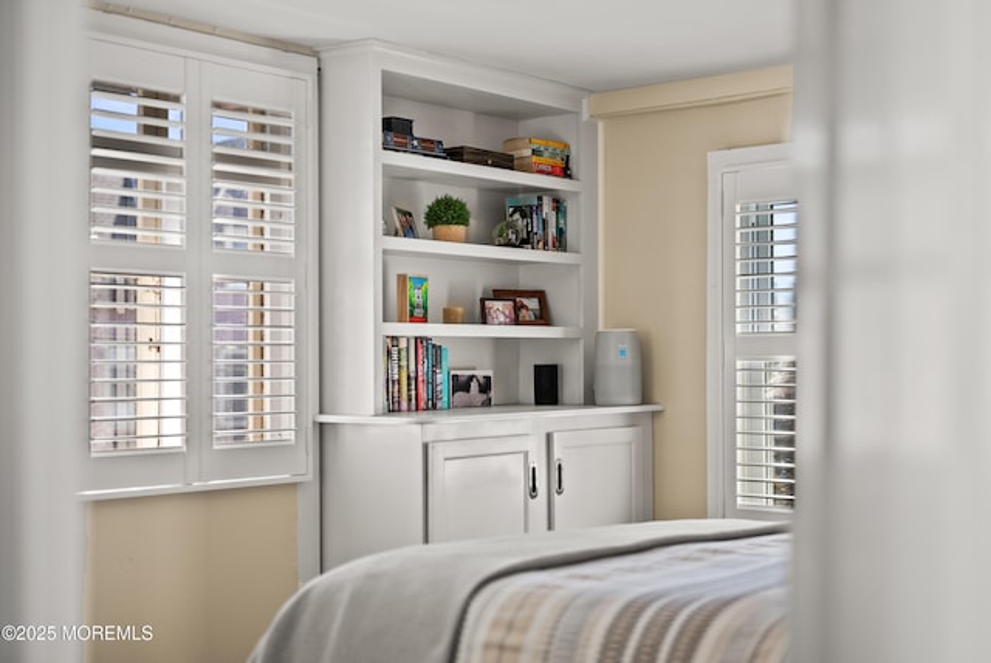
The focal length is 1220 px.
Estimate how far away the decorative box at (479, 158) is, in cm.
504.3
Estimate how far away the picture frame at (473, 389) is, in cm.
524.8
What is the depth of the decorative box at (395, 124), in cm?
474.2
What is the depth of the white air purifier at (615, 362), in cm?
528.1
